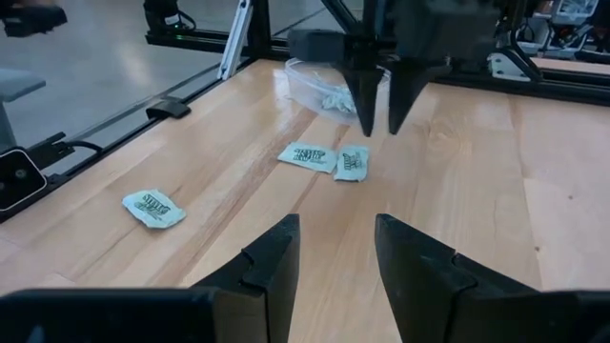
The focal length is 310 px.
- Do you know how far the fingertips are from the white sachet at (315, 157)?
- I estimate 22.4 centimetres.
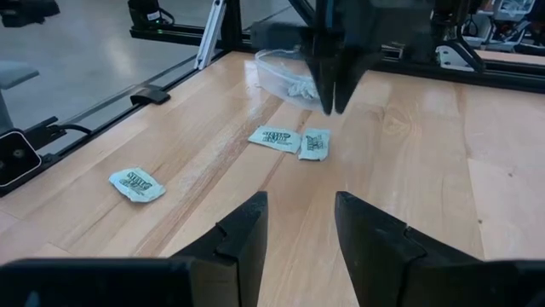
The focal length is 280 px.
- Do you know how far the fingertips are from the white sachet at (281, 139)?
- I estimate 22.4 centimetres.
